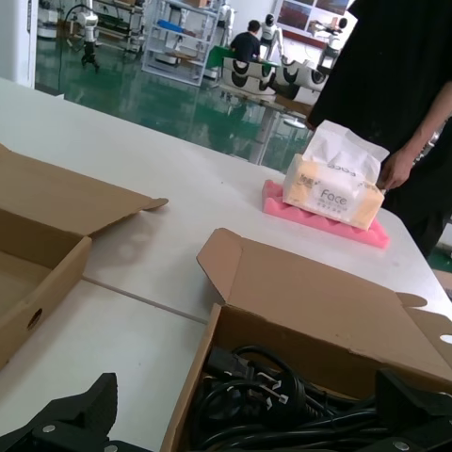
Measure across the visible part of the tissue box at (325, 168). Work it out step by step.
Physical span ≈ 15.6 cm
Endpoints: (293, 157), (378, 188)
Span in pixels = √((378 - 293)² + (188 - 157)²) = 90 px
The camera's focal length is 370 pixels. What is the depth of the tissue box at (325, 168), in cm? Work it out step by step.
Depth = focal length · physical span / span in pixels = 370 · 15.6 / 90 = 64.1 cm
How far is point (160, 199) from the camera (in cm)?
55.6
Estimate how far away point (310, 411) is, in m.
0.28
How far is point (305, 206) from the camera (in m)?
0.64
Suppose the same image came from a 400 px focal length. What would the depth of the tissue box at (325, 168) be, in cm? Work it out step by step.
Depth = focal length · physical span / span in pixels = 400 · 15.6 / 90 = 69.3 cm
